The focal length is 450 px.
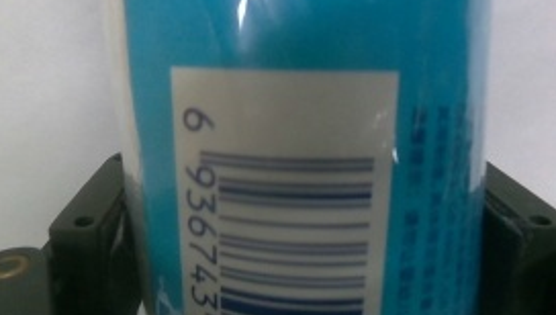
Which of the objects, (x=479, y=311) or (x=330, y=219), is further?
(x=479, y=311)

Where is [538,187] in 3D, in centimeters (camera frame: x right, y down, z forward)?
(7.7, 0.9, 13.6)

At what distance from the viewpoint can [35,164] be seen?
106 mm

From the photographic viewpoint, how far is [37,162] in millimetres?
106

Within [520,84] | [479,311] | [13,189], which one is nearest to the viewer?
[479,311]

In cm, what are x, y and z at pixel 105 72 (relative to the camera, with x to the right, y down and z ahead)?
(-4.2, -2.1, 10.5)

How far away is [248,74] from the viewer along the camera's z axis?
0.169ft

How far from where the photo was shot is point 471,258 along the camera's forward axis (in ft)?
0.23

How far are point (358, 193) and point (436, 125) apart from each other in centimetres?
1.3

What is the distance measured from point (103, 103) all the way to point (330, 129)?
0.07 m

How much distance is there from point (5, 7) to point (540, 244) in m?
0.12

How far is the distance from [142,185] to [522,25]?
11.3 centimetres

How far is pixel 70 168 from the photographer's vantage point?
0.355 ft

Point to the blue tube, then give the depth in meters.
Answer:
[297,107], 0.052 meters

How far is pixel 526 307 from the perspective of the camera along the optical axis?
0.07m

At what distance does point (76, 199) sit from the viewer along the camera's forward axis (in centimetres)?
7.6

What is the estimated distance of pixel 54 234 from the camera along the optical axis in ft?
0.22

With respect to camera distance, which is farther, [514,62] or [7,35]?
[514,62]
